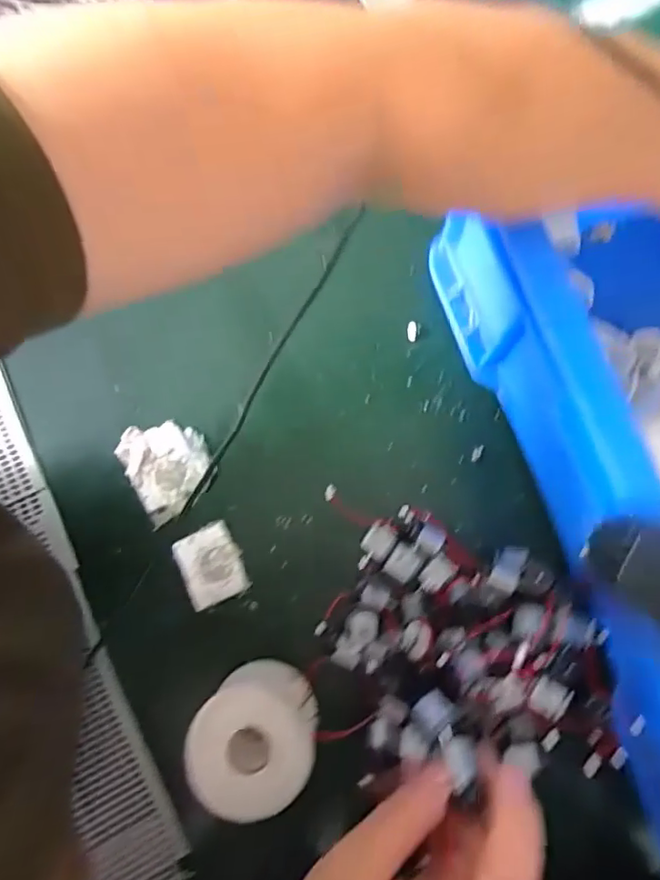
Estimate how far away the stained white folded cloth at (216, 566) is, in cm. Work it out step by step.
Endpoints: (197, 530), (225, 601)
Real size ≈ 4.9 cm
Apparent size = √((225 - 197)² + (601 - 530)²) = 76 px
Focal length ≈ 570 px
Depth = focal length · real size / apparent size = 570 · 4.9 / 76 = 36.8 cm
